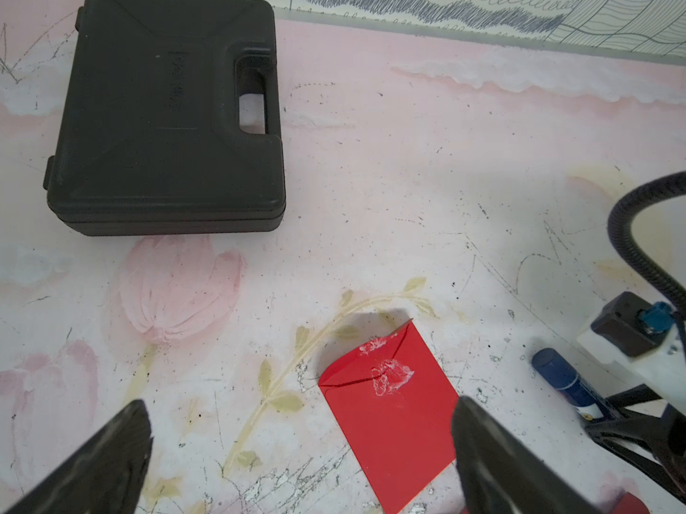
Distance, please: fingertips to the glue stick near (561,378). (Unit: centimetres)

32.5

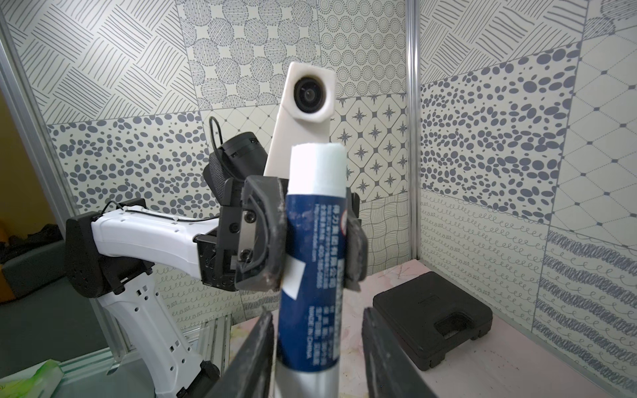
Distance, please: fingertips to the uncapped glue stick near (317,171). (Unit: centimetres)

6.0

